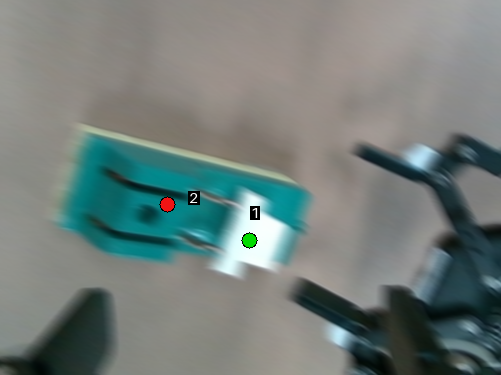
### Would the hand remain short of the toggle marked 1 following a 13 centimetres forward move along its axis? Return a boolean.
False

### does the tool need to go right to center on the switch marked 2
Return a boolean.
False

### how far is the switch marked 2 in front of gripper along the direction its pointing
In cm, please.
Approximately 4 centimetres.

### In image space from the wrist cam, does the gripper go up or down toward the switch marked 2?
Up.

